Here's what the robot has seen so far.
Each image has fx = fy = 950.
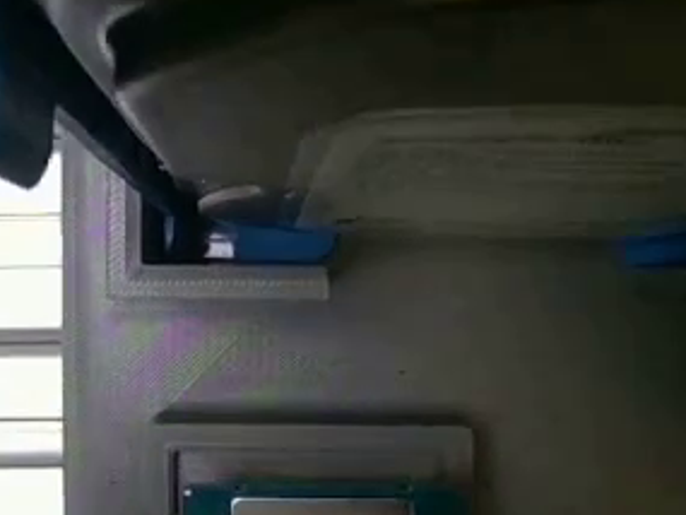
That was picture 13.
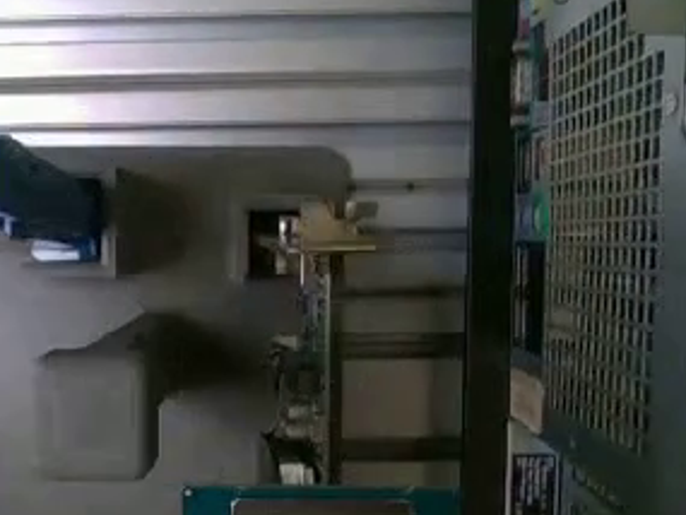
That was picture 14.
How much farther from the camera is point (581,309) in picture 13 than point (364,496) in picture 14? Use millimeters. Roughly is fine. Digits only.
34
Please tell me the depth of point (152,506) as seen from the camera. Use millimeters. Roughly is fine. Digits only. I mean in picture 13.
172
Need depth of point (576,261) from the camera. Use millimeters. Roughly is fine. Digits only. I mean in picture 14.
276
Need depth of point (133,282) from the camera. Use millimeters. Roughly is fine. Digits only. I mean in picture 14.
345
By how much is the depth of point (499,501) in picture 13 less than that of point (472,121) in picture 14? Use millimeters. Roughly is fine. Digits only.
163
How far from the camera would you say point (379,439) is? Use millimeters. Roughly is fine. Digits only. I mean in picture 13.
168
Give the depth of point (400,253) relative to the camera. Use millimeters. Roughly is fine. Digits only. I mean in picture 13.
177
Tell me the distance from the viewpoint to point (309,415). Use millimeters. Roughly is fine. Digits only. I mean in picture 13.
176
